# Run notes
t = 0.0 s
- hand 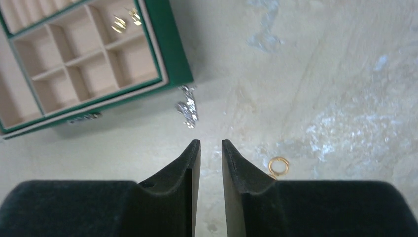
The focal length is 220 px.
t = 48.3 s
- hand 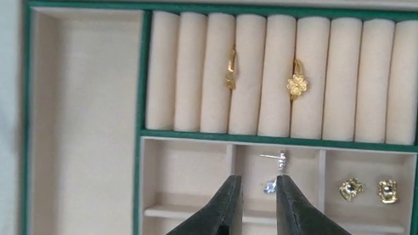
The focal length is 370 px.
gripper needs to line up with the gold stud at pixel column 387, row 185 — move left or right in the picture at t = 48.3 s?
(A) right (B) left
A

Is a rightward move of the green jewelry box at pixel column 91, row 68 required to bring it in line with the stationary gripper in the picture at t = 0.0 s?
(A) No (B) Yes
B

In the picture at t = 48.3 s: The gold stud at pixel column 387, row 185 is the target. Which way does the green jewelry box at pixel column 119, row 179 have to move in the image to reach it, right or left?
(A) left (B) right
B

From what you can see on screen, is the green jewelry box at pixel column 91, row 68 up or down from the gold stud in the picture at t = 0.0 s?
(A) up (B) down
B

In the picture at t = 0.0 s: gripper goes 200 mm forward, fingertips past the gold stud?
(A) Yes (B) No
A

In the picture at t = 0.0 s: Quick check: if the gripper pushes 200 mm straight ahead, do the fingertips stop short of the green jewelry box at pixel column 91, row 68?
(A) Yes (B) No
B

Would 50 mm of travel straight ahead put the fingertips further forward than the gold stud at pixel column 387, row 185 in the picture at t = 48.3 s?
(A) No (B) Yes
B

